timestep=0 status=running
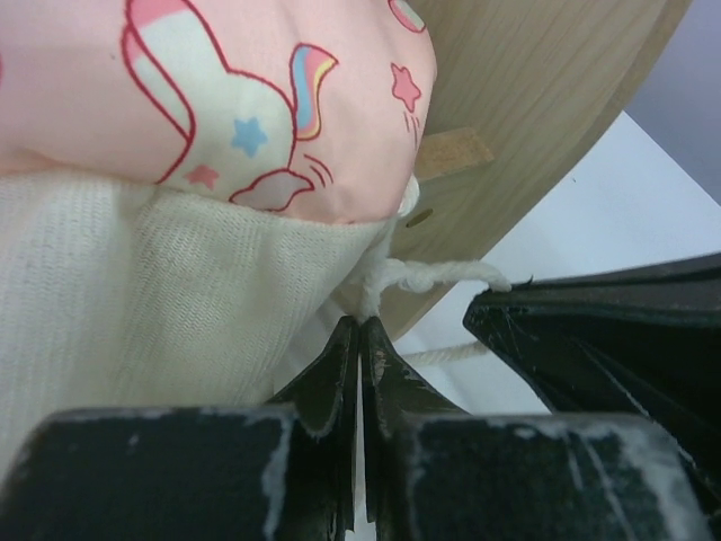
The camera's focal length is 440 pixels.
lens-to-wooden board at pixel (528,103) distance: 11.0 cm
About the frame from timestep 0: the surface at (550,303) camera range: 11.7 cm
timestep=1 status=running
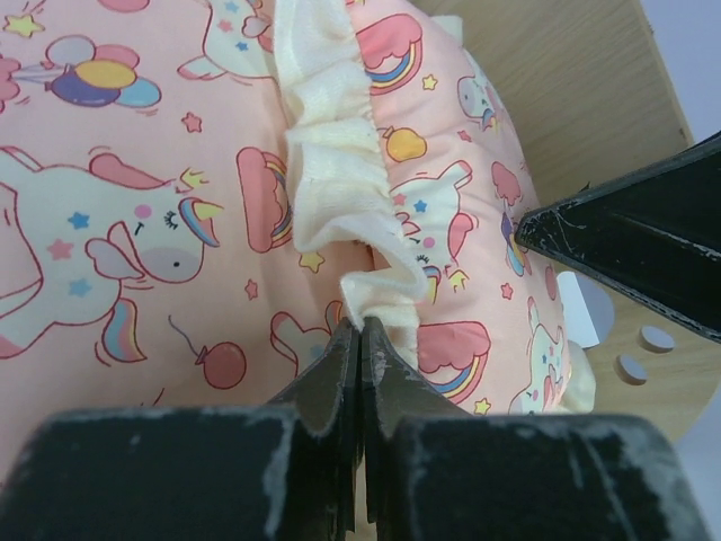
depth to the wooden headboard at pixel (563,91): 25.0 cm
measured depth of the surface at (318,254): 13.5 cm
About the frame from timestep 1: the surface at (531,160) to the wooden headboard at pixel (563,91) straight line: 4.2 cm
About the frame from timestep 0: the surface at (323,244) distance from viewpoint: 7.5 cm
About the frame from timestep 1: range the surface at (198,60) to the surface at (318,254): 7.0 cm
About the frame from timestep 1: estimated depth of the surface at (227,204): 12.2 cm
